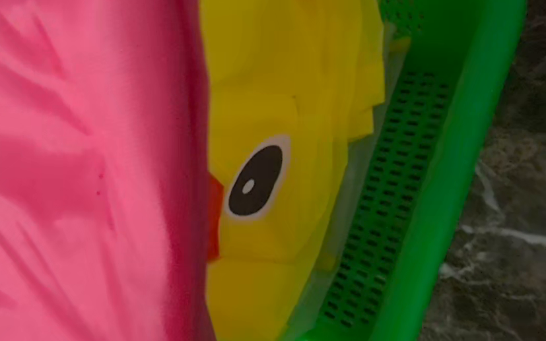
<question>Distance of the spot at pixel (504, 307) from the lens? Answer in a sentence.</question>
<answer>The camera sees the spot at pixel (504, 307) at a depth of 28.5 centimetres.</answer>
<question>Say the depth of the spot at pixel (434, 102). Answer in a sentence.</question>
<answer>The camera sees the spot at pixel (434, 102) at a depth of 33.2 centimetres.</answer>
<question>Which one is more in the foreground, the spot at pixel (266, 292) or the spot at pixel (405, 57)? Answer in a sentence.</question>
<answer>Depth-wise, of the spot at pixel (266, 292) and the spot at pixel (405, 57), the nearer is the spot at pixel (266, 292).</answer>
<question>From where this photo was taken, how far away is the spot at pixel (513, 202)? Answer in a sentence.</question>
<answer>In camera coordinates, the spot at pixel (513, 202) has a depth of 29.7 centimetres.</answer>
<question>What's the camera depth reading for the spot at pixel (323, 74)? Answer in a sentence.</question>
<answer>Along the camera's viewing axis, the spot at pixel (323, 74) is 28.5 centimetres out.</answer>
